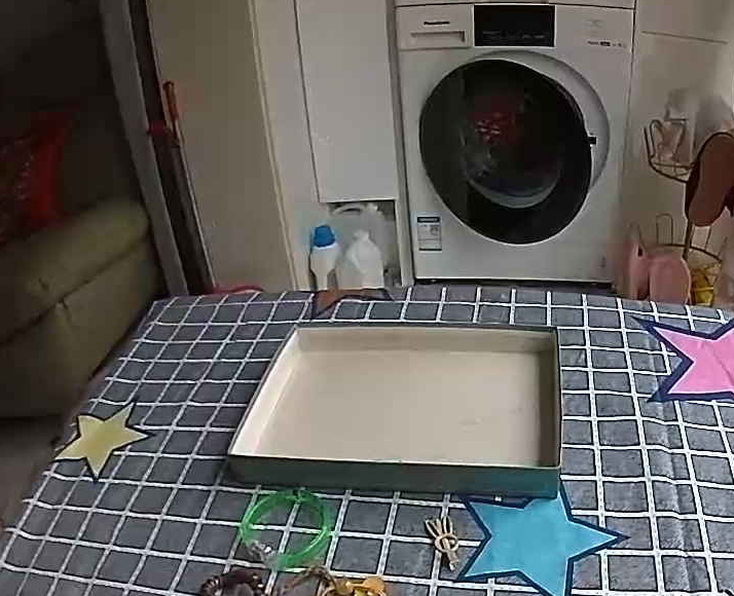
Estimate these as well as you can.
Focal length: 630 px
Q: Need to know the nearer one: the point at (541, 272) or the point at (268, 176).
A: Of the point at (541, 272) and the point at (268, 176), the one in front from the camera's view is the point at (268, 176).
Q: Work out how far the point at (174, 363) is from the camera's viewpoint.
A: The camera's distance to the point at (174, 363) comes out to 76 centimetres.
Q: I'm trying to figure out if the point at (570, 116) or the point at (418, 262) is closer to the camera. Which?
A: Of the point at (570, 116) and the point at (418, 262), the shallower in depth is the point at (570, 116).
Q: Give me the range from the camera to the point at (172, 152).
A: Along the camera's viewing axis, the point at (172, 152) is 145 centimetres out.
